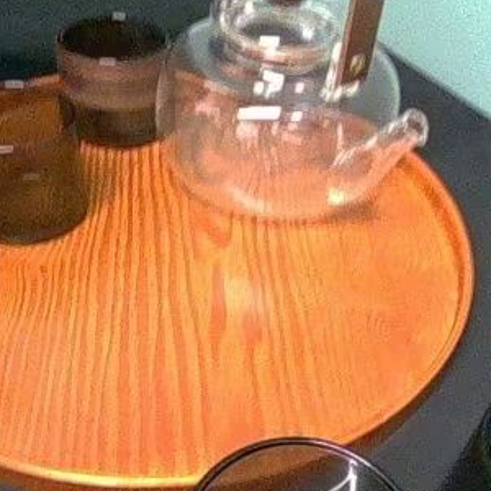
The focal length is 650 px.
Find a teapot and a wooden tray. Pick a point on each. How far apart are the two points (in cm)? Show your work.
Teapot: pixel (279, 95), depth ≈ 32.8 cm
Wooden tray: pixel (97, 362), depth ≈ 29.1 cm
Gap across the image ≈ 15.7 cm
Depth gap = 32.8 - 29.1 = 3.7 cm
Straight-line distance = √(gap across the image² + depth gap²) = √(15.7² + 3.7²) = 16.1 cm
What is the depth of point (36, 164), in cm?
31.1
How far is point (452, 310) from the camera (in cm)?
33.4
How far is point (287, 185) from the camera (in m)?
0.345
